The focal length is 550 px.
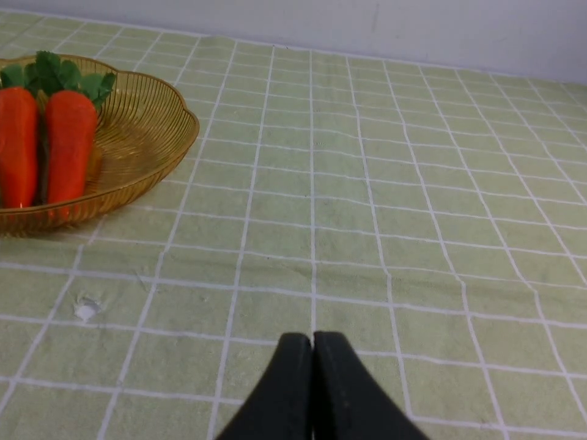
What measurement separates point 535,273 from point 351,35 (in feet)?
1.493

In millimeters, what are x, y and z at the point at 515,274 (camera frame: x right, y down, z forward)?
(157, 39, 394)

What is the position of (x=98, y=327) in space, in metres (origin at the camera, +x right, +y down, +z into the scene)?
(-0.107, 0.059, 0.304)

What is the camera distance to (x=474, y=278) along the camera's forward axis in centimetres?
38.3

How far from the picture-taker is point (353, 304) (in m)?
0.346

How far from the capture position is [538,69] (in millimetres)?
757

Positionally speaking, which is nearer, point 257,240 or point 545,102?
point 257,240

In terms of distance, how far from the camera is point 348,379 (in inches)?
3.62

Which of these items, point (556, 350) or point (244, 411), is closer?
point (244, 411)

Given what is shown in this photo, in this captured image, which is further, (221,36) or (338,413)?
(221,36)

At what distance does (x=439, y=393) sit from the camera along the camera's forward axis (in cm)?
29.6

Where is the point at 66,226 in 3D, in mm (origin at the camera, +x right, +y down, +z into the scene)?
(-151, 4, 371)

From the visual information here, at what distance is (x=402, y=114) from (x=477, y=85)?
16.5cm

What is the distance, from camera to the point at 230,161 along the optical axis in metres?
0.477

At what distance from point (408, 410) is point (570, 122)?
493mm

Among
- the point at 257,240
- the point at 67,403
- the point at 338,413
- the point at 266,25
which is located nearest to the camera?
the point at 338,413

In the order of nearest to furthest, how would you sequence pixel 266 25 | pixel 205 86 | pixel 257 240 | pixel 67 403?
pixel 67 403 < pixel 257 240 < pixel 205 86 < pixel 266 25

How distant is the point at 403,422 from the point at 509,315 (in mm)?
303

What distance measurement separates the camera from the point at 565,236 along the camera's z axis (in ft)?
1.454

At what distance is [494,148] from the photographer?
1.846 ft

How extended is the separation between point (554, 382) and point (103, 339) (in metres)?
0.251

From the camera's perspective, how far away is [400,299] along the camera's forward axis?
0.355m

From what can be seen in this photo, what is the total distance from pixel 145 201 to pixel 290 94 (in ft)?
0.862
